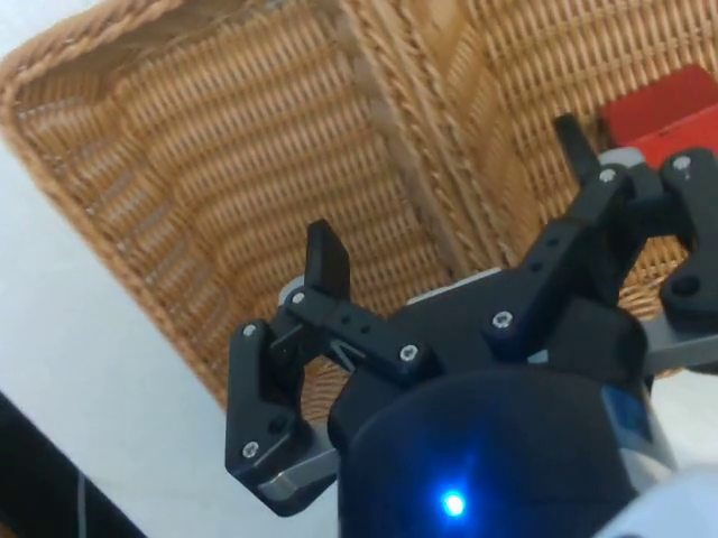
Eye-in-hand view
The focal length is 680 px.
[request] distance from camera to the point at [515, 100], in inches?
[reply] roughly 13.8 inches
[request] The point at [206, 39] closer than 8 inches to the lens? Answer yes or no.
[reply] no
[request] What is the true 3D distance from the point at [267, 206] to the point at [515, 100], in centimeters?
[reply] roughly 15.4 centimeters
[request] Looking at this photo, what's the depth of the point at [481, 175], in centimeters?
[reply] roughly 32.4 centimeters
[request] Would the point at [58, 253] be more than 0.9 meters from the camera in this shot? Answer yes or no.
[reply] no
